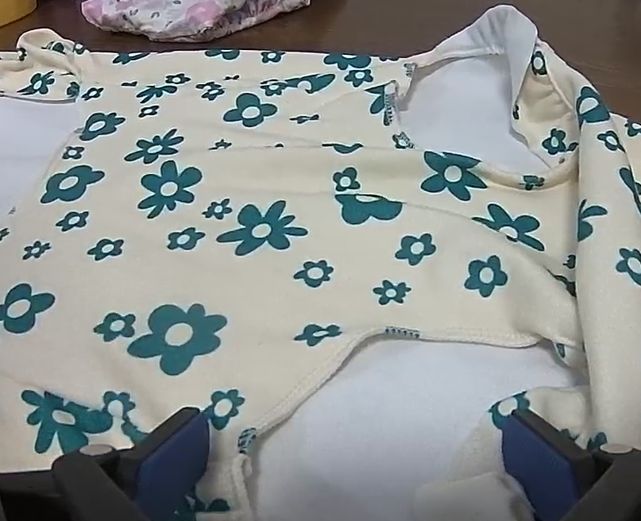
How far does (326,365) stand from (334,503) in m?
0.05

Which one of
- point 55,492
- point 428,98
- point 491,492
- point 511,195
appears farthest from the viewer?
point 428,98

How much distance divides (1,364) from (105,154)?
14.0 centimetres

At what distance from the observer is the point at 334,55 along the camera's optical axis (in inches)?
13.97

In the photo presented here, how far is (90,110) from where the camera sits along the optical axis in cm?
33.3

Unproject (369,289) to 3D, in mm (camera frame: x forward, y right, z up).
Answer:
(206, 17, -10)

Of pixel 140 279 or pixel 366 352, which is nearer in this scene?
pixel 366 352

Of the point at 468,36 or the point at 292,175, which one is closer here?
the point at 292,175

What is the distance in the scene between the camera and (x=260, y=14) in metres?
0.44

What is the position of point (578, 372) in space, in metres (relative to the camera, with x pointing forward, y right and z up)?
(0.168, 0.079, -0.034)

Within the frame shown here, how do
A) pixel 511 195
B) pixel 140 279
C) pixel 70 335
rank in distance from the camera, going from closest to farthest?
1. pixel 70 335
2. pixel 140 279
3. pixel 511 195

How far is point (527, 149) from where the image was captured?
274mm

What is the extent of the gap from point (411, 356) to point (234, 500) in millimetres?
72

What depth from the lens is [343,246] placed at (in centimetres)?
22.4

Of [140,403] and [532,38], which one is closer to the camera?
[140,403]

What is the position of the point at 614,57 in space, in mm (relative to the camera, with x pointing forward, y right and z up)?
(387, 215, 153)

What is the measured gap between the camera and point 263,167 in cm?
26.8

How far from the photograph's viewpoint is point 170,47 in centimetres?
42.4

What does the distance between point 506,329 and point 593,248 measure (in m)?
0.04

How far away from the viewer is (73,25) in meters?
0.51

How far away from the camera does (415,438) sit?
0.16m

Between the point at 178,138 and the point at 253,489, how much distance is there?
0.20 meters

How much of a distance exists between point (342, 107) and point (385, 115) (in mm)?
25
